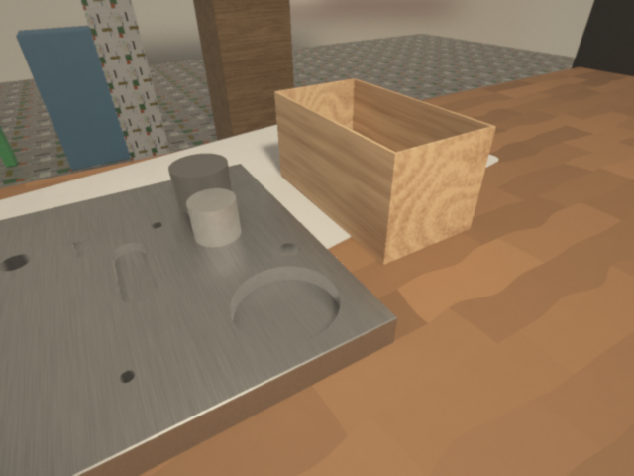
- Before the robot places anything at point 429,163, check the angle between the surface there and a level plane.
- Roughly 90°
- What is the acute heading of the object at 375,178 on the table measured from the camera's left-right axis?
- Roughly 60°
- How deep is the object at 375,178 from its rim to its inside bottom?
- Roughly 70mm
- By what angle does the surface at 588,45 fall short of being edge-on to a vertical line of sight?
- Roughly 0°
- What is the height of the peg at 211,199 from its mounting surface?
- Roughly 24mm
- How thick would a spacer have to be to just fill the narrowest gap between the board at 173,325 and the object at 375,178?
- Roughly 33mm
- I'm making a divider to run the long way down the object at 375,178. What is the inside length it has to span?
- Roughly 141mm
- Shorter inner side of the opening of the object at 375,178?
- Roughly 72mm
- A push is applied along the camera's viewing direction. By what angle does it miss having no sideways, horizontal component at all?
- Roughly 55°
